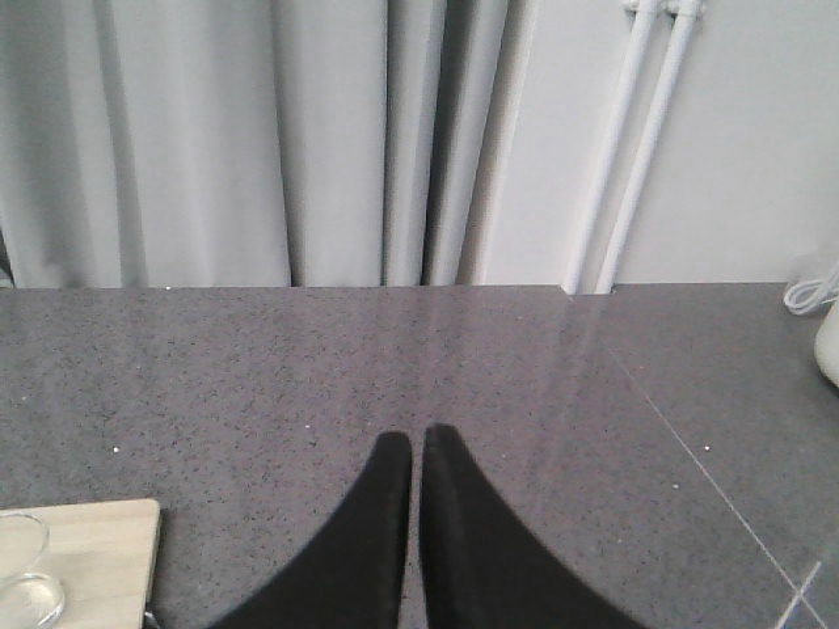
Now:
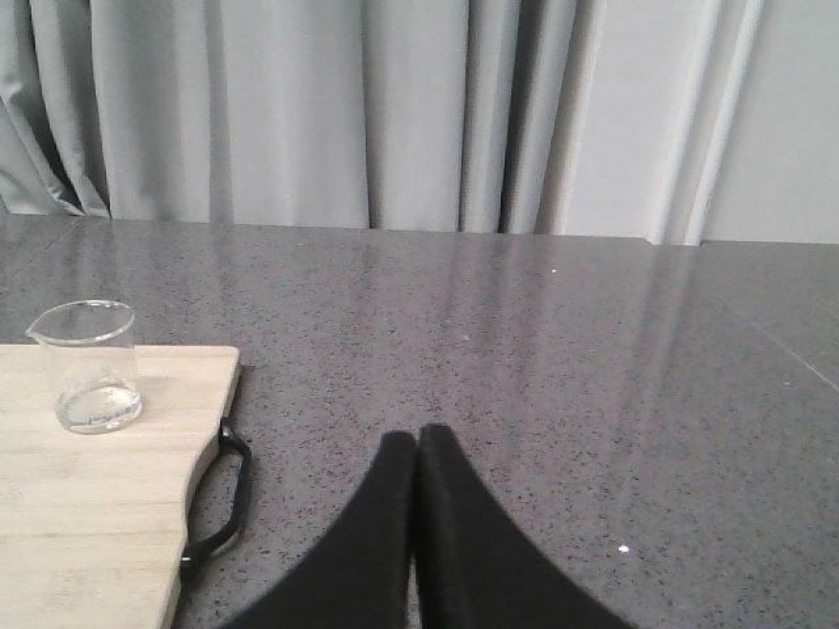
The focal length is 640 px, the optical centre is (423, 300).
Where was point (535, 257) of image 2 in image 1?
[456, 320]
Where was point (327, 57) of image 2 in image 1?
[239, 126]
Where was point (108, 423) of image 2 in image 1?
out of view
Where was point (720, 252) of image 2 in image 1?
[628, 299]
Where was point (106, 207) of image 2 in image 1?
[9, 276]
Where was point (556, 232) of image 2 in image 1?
[477, 282]
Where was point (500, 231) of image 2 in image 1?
[422, 283]
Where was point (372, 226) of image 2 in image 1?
[294, 283]
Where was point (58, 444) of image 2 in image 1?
out of view
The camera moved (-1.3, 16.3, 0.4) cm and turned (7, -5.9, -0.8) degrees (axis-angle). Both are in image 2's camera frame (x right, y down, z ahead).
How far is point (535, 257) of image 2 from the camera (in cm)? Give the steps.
Same point in image 1: (456, 320)
Lens distortion: small
With the camera's turn undone = (456, 320) rotated by (-7, 5.9, 0.8) degrees = (523, 401)
Shift in y = 401 - 257 = 144 px
Pixels from centre = 401 - 300 = 101 px
Depth = (focal length * move down - pixels from centre * move ahead) / shift = (640 * 16.3 - 101 * 0.4) / 144 = (10432 - 40.4) / 144 = 10391.6 / 144 = 72.2 cm
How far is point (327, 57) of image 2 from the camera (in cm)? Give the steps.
Same point in image 1: (239, 126)
Lens distortion: small
With the camera's turn undone = (239, 126) rotated by (-7, 5.9, 0.8) degrees = (314, 209)
Shift in y = 209 - 57 = 152 px
Pixels from centre = 209 - 300 = -91 px
Depth = (focal length * move down - pixels from centre * move ahead) / shift = (640 * 16.3 - (-91) * 0.4) / 152 = (10432 - (-36.4)) / 152 = 10468.4 / 152 = 68.9 cm
